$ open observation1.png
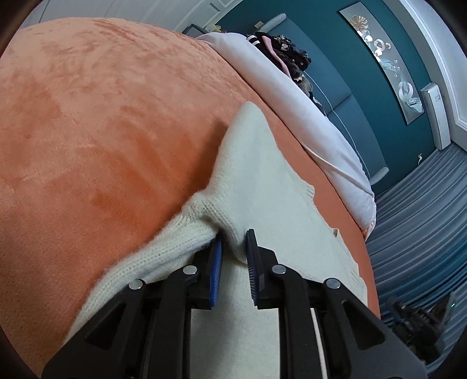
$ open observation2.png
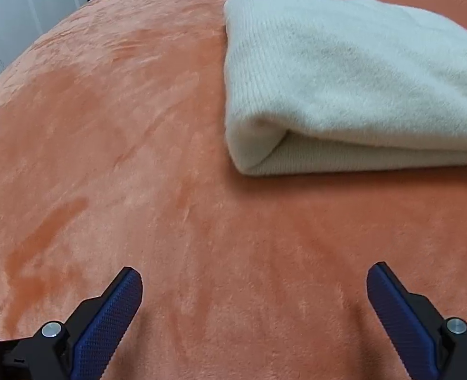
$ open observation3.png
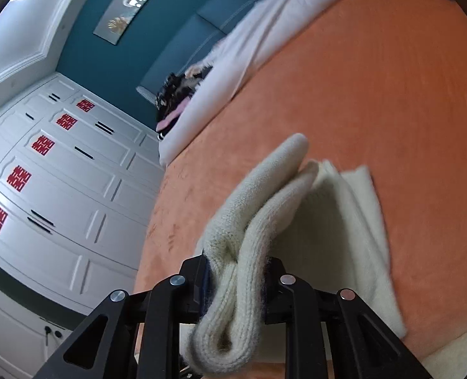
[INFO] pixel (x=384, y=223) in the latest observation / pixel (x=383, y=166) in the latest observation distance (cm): 8
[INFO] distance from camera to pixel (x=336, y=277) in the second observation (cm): 13
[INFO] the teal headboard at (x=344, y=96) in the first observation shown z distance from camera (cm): 120
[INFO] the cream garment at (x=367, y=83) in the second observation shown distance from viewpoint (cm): 15
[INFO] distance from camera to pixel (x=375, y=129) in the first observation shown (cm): 130
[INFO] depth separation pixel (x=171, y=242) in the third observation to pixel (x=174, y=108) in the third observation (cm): 61
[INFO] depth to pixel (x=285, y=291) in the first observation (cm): 6
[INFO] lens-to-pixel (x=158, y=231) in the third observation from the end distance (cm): 9
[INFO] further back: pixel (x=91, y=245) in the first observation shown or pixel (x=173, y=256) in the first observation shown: pixel (x=173, y=256) in the first observation shown
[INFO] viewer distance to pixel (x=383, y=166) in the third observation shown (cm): 21
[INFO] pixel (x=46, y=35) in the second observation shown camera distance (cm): 47
